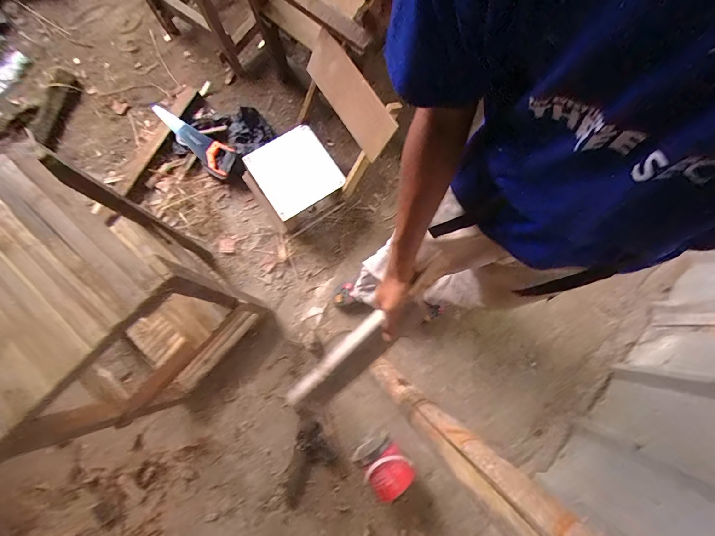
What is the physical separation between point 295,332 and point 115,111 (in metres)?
1.26

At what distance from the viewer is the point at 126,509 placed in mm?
1173

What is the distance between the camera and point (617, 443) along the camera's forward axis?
101.8 centimetres

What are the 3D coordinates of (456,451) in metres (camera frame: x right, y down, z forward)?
(0.139, 0.259, 0.485)

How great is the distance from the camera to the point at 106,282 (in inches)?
23.64

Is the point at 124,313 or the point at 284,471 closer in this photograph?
the point at 124,313

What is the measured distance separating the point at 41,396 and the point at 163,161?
1112 millimetres

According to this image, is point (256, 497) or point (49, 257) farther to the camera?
point (256, 497)

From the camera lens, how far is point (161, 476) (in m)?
1.19

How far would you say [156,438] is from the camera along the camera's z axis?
1.22 meters

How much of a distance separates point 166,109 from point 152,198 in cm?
39.0

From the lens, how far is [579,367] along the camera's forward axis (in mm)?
1301

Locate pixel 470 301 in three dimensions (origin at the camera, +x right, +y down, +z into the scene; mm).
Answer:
(351, 105, 1069)

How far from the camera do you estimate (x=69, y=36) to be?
158.8cm

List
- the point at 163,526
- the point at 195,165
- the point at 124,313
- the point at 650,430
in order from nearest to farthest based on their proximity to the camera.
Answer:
the point at 124,313 → the point at 650,430 → the point at 163,526 → the point at 195,165

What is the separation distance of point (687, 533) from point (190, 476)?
135.6 cm

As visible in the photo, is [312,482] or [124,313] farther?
[312,482]

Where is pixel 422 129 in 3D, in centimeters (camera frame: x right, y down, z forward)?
(8.5, -18.2, 45.3)

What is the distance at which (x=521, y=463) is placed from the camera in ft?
4.04

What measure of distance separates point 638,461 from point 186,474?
4.543 ft

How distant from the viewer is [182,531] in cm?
115.8

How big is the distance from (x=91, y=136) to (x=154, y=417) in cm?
120.4

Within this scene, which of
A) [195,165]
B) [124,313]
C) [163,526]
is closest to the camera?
[124,313]
